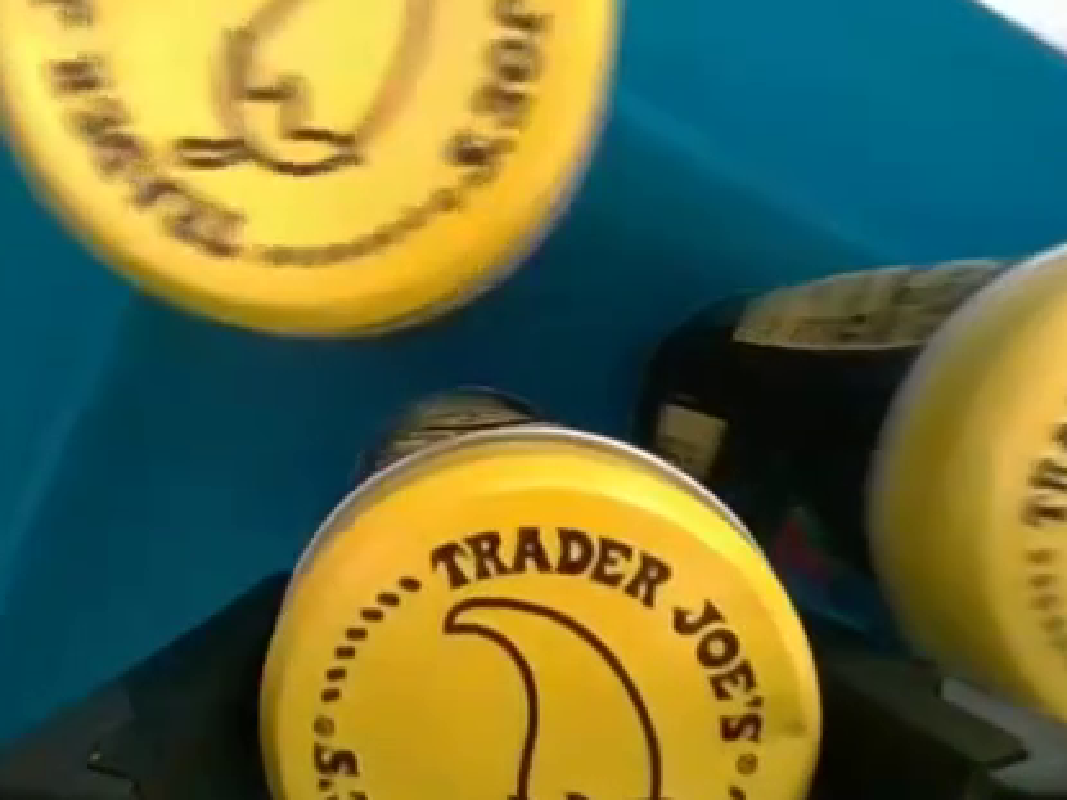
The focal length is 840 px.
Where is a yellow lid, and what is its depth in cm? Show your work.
Location: (309, 153)
Edge pixels: (29, 165), (582, 165)
Size in pixels = 582 − 29 = 553 px
Physical size ≈ 4.2 cm
Distance from the camera = focal length × physical size ÷ size in pixels = 840 × 4.2 ÷ 553 = 6.4 cm
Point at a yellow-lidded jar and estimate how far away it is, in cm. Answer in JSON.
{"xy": [1052, 495], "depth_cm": 7.0}
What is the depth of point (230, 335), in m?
0.175
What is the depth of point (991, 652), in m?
0.074
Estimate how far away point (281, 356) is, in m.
0.176
